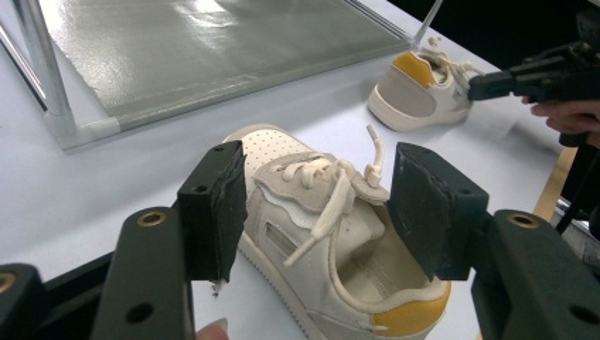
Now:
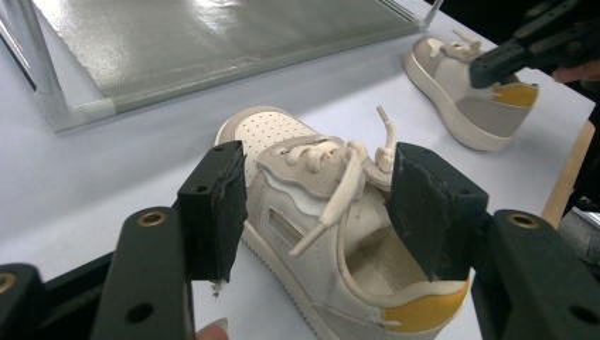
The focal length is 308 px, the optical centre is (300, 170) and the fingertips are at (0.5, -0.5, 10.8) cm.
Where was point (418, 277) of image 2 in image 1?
[407, 284]
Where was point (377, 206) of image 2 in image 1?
[367, 218]
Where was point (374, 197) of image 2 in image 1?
[364, 210]
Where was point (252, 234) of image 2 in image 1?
[250, 246]
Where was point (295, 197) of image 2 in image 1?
[290, 211]
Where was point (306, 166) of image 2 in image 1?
[300, 182]
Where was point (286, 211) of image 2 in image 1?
[282, 224]
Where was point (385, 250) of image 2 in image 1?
[376, 260]
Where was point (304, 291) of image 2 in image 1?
[299, 299]
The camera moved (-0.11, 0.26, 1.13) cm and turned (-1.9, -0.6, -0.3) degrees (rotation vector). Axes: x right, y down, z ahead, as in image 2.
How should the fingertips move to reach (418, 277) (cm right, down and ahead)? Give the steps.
In image 1: (407, 284)
Lens distortion: small
Corrected for the turn = (407, 284) rotated by (1.9, 0.6, 0.3) degrees = (409, 273)
Disparity in x = 409 - 418 = -9 px, too small to triangulate
Estimated depth ~ 14.7 cm
Right of the camera = (x - centre x) * depth / focal length = (418 - 300) * 14.7 / 308 = 5.6 cm
Down from the camera = (y - centre y) * depth / focal length = (277 - 170) * 14.7 / 308 = 5.1 cm
Offset = (right, down, depth) - fingertips = (5.6, 5.1, 14.7) - (0.5, -0.5, 10.8) = (5.1, 5.6, 3.9) cm
Between the fingers? no
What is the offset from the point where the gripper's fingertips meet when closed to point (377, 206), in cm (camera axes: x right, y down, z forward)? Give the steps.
In image 1: (367, 218)
Lens distortion: small
Corrected for the turn = (367, 218) rotated by (1.9, 0.6, 0.3) degrees = (370, 208)
Disparity in x = 370 - 377 = -7 px, too small to triangulate
Estimated depth ~ 14.1 cm
Right of the camera = (x - centre x) * depth / focal length = (377 - 300) * 14.1 / 308 = 3.5 cm
Down from the camera = (y - centre y) * depth / focal length = (206 - 170) * 14.1 / 308 = 1.6 cm
Offset = (right, down, depth) - fingertips = (3.5, 1.6, 14.1) - (0.5, -0.5, 10.8) = (3.0, 2.1, 3.3) cm
Between the fingers? no
